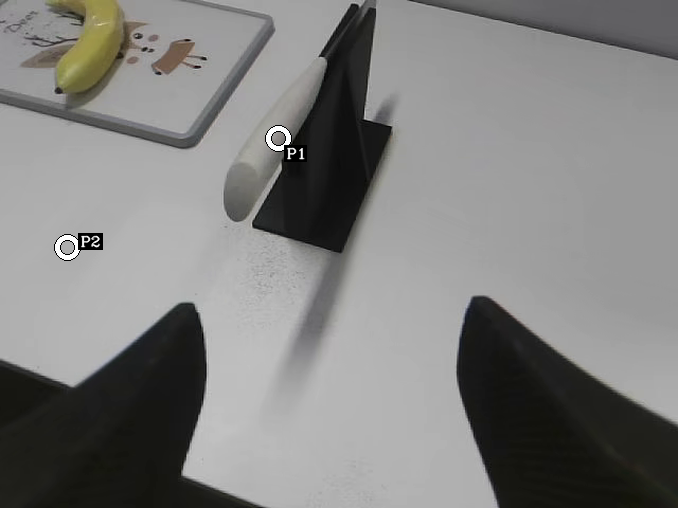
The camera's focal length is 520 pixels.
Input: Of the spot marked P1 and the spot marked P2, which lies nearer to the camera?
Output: spot marked P1
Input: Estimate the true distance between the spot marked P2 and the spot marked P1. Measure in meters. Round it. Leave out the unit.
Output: 0.23
